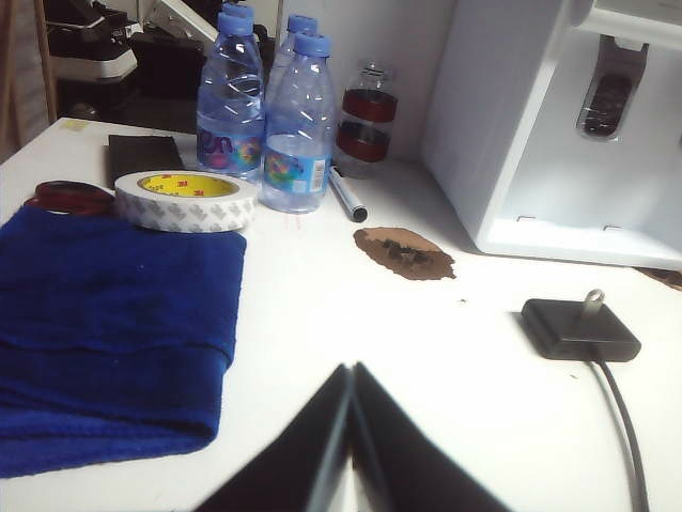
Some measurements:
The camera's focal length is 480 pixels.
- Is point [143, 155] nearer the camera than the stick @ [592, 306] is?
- No.
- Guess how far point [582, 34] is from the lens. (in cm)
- About 38.7 cm.
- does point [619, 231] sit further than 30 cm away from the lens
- Yes.
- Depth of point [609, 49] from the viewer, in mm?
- About 386 mm.
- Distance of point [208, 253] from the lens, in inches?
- About 14.5 in.
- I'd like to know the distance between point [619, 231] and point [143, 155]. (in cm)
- About 51.7 cm.
